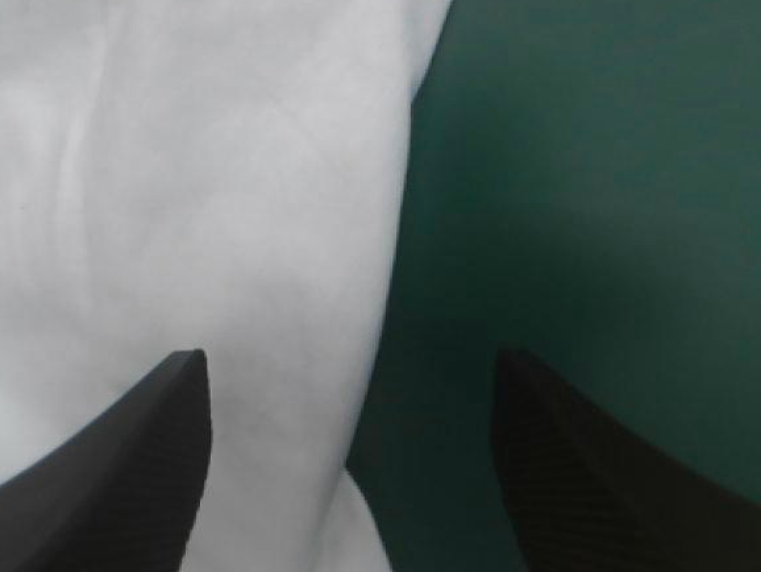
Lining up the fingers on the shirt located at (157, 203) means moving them 0.046 metres left and 0.022 metres up.
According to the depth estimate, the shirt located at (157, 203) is 0.159 metres from the camera.
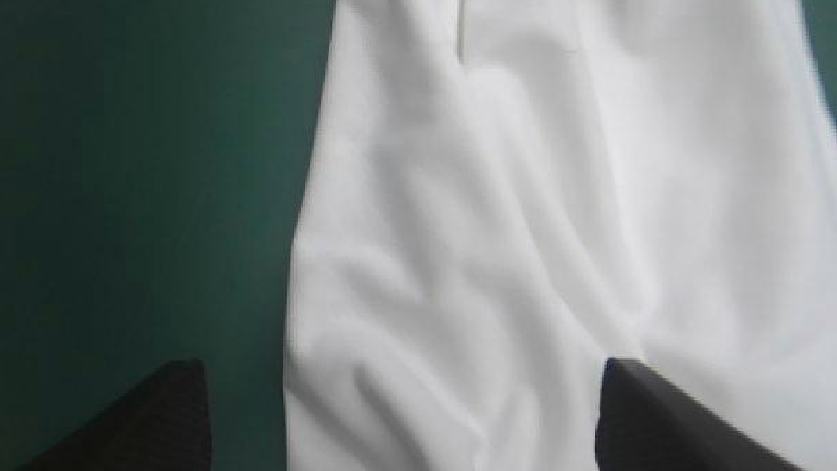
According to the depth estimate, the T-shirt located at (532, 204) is 0.237 metres from the camera.
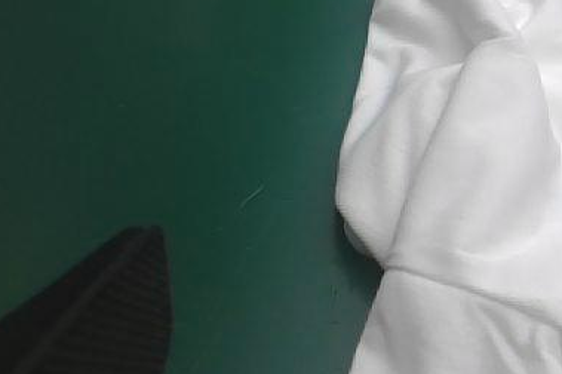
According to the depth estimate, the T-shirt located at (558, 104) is 0.310 metres from the camera.
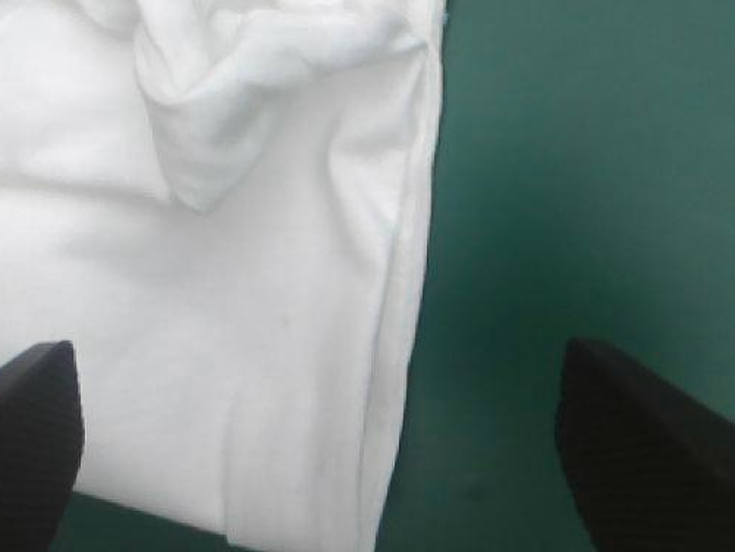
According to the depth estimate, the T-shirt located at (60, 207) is 0.208 metres from the camera.
